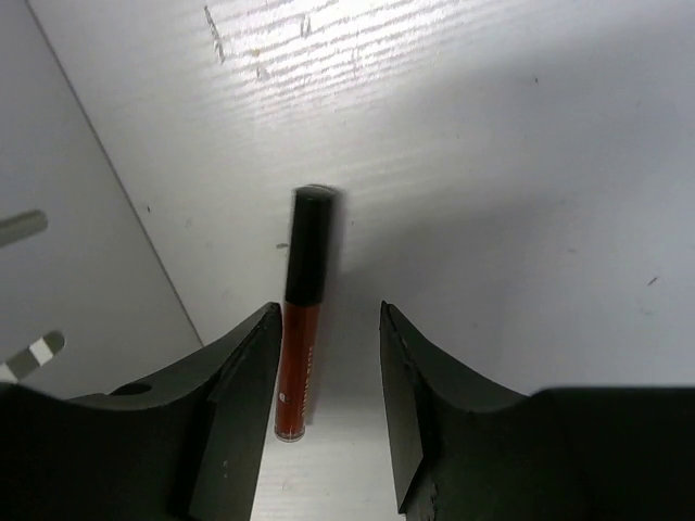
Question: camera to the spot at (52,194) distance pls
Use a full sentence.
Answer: The picture puts the spot at (52,194) at a depth of 12.4 centimetres.

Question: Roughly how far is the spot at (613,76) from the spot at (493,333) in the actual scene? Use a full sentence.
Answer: The real-world distance between the spot at (613,76) and the spot at (493,333) is approximately 8.6 centimetres.

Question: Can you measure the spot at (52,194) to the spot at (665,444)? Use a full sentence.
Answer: Taking depth into account, the spot at (52,194) and the spot at (665,444) are 14.9 centimetres apart.

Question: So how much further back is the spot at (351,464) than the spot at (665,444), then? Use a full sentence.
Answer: The depth gap between the spot at (665,444) and the farther spot at (351,464) is 15.7 centimetres.

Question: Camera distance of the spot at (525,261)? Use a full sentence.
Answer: The depth of the spot at (525,261) is 13.8 centimetres.

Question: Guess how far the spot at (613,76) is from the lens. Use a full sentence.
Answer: Along the camera's viewing axis, the spot at (613,76) is 11.3 centimetres out.

